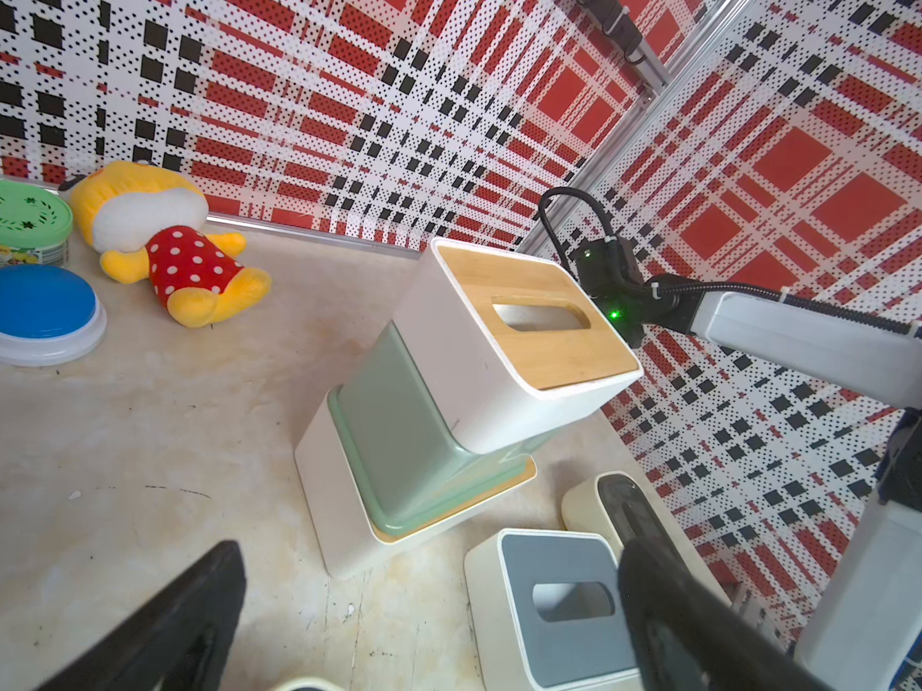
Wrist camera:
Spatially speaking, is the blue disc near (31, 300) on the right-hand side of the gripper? no
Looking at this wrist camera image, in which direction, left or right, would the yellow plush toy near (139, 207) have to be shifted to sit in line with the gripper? right
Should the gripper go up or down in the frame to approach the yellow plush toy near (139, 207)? up
